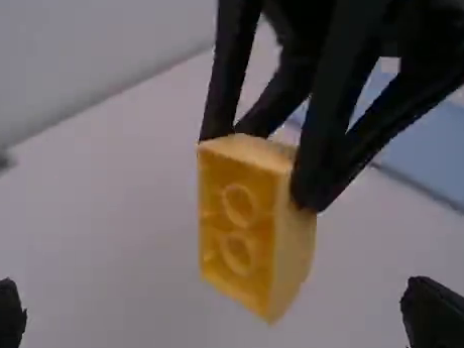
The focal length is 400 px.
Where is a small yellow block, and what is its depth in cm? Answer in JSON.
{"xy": [238, 244], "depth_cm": 11.3}
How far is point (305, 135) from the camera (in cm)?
10.0
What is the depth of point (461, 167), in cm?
57.3
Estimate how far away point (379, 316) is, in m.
0.374
